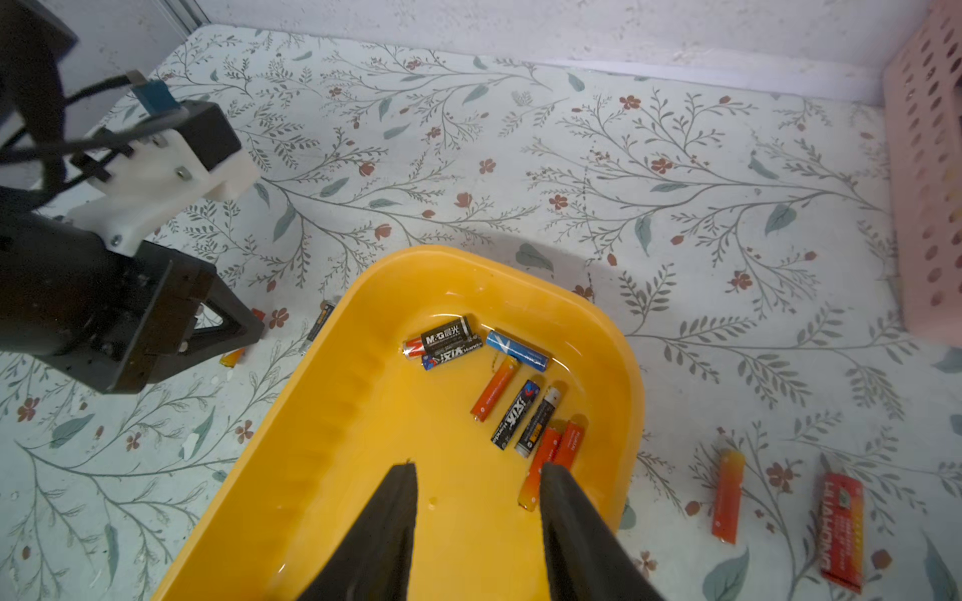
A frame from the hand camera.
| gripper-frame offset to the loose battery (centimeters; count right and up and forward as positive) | [13.4, -8.4, 5.5] |
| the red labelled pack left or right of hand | right |
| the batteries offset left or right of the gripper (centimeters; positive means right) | 1.2 |
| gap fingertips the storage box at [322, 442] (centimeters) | 15.1 |
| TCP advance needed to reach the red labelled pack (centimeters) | 4.0 |
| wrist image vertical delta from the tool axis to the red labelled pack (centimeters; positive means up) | -8.5 |
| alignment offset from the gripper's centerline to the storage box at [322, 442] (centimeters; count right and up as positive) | [-9.7, -8.1] |
